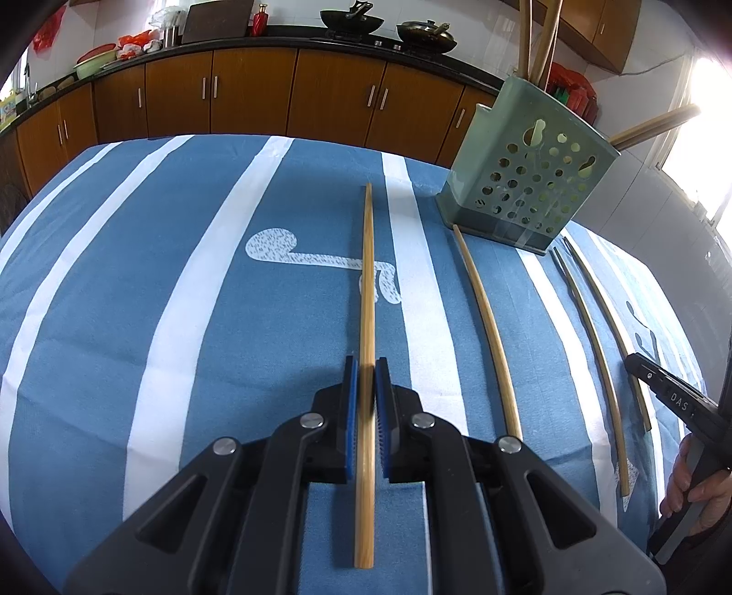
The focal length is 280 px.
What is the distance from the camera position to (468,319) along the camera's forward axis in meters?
0.173

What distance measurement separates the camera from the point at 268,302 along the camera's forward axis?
0.146 m

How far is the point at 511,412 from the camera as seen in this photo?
13.1 centimetres

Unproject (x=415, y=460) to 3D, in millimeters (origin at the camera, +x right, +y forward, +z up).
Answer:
(13, 64, -42)

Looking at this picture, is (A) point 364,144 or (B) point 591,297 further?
(A) point 364,144

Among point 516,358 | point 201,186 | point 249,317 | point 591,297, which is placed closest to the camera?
point 249,317

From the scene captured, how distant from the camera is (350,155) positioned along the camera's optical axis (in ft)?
0.929

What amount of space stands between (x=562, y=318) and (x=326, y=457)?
23.0cm

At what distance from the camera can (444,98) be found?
1.033 m

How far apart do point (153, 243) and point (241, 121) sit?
1255 millimetres

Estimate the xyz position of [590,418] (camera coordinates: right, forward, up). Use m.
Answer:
(0.165, 0.142, -0.088)

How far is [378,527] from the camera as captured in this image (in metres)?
0.088

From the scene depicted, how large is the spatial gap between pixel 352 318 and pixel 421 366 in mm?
45

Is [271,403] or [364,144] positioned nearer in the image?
[271,403]

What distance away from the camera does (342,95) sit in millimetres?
1006

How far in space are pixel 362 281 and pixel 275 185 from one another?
0.410 feet

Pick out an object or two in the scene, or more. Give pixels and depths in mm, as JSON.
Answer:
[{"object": "green perforated holder", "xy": [525, 183], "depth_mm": 195}, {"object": "striped cloth", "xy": [183, 274], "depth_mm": 142}]

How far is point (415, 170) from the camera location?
29.8 centimetres
